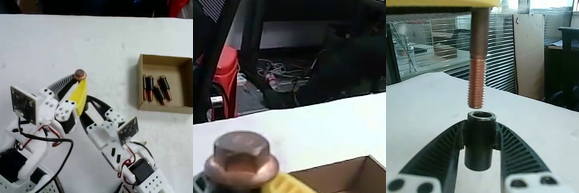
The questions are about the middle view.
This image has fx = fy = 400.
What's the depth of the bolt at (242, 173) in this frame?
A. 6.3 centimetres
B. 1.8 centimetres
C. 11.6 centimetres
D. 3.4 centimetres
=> C.
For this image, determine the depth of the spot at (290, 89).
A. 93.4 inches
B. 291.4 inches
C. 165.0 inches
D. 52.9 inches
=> A.
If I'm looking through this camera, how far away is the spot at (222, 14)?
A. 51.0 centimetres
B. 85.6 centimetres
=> B.
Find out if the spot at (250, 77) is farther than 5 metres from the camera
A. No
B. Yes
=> A.
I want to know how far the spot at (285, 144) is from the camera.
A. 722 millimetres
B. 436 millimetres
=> A.
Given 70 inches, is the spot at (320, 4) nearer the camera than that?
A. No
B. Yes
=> A.
